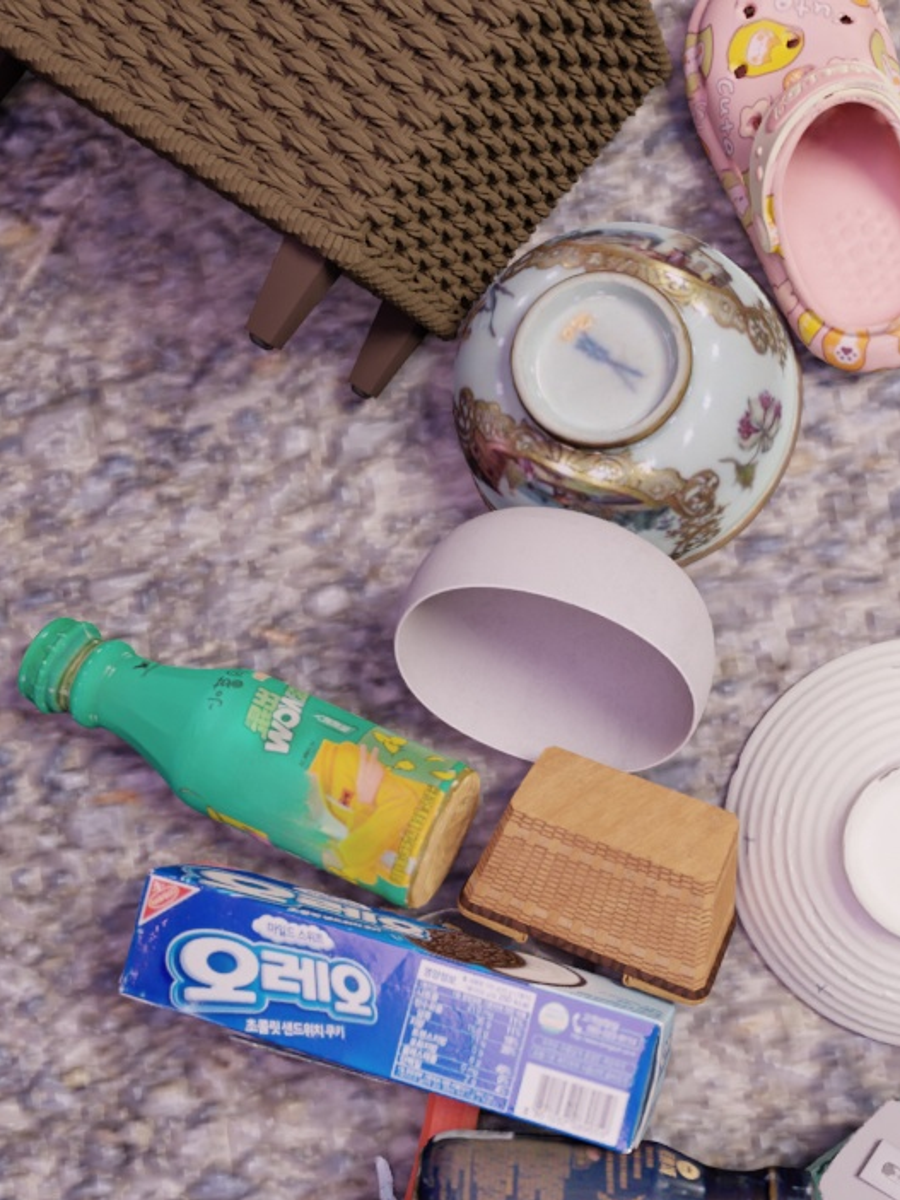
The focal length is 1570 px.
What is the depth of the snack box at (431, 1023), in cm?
65.2
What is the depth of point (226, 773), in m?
0.665
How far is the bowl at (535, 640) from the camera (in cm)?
65.6
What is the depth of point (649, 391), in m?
0.622
